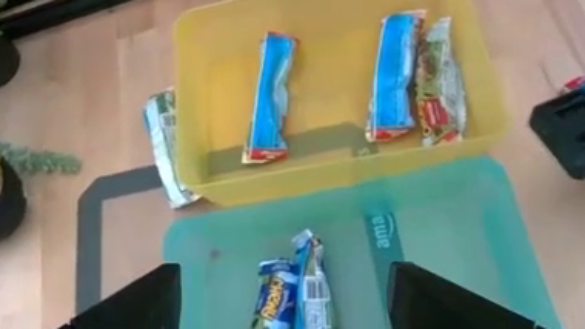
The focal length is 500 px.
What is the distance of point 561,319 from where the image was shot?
375mm

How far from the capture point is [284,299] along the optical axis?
1.274 feet

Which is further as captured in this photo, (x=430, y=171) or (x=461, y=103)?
(x=461, y=103)

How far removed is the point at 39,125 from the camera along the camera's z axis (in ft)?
1.771

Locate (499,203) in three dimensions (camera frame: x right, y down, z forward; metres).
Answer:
(0.146, 0.029, 0.369)

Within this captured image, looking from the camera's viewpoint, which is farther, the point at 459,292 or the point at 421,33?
the point at 421,33

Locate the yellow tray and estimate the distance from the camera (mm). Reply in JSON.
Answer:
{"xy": [207, 71], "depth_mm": 509}

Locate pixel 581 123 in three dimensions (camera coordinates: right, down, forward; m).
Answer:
(0.178, -0.025, 0.330)

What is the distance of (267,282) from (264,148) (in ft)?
0.403

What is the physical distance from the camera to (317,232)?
427mm

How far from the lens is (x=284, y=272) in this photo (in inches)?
15.68

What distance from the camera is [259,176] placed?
0.394m

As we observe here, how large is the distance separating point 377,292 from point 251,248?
0.113 m

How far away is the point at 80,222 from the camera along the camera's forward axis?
1.567 ft

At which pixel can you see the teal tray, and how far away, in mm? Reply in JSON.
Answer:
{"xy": [470, 239], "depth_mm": 409}

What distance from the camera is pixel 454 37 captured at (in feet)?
1.504

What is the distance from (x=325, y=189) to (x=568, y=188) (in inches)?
7.68

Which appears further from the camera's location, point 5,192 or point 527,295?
point 5,192

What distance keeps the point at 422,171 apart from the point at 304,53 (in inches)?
7.70
